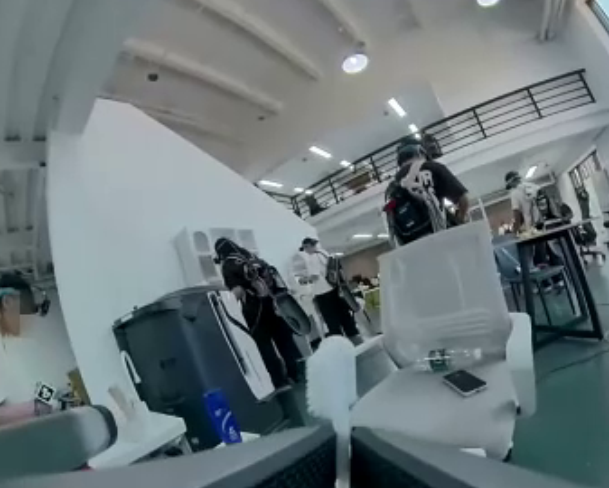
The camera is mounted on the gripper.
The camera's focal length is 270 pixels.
Which object lies further away from the lens, pixel column 329, row 328 or pixel column 434, row 400? pixel column 329, row 328
Which object lies further away from the lens, pixel column 299, row 347 or pixel column 467, row 105? pixel column 467, row 105
Which object lies further away from the lens, pixel column 396, row 315 or pixel column 268, row 114? pixel column 268, row 114
How much distance separates the camera from pixel column 320, row 215 in meters? 6.64 meters
